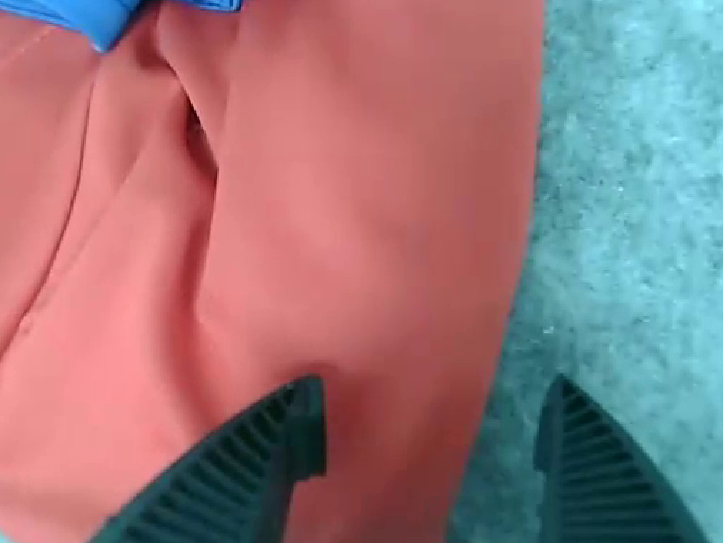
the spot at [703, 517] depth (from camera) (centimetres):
14
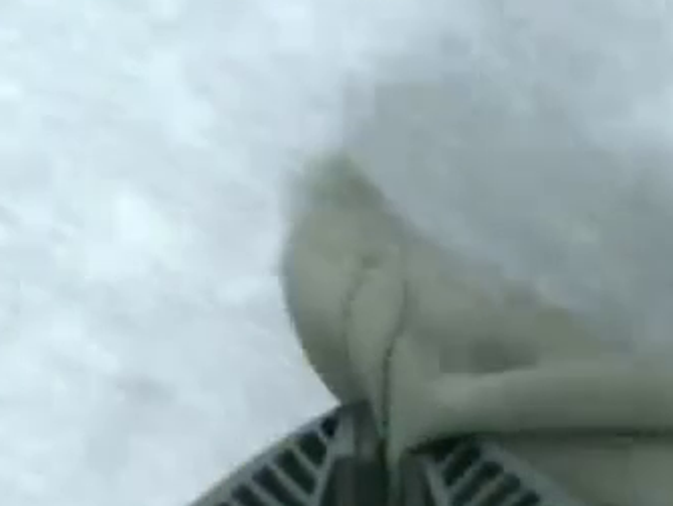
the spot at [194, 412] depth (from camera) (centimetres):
23
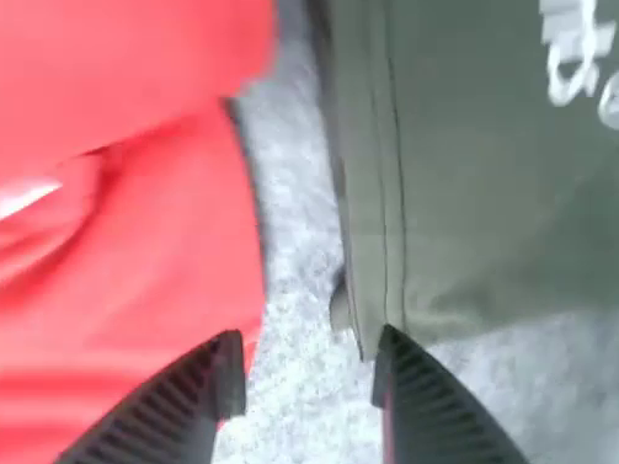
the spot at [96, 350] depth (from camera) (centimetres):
15
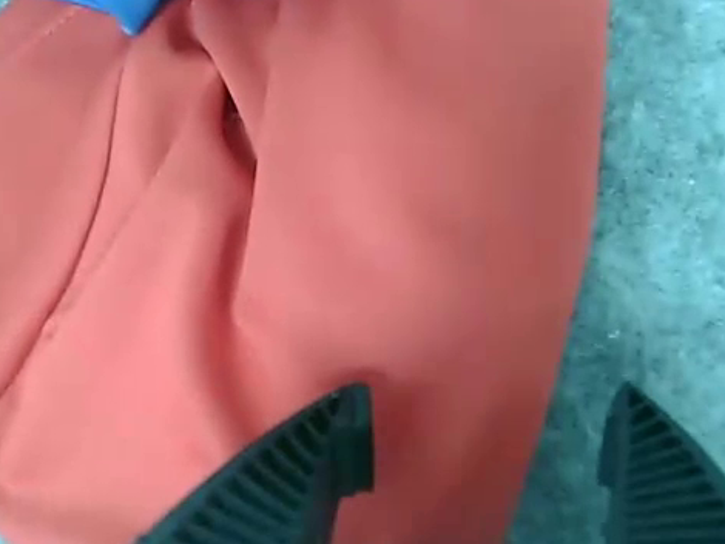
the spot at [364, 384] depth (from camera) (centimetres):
14
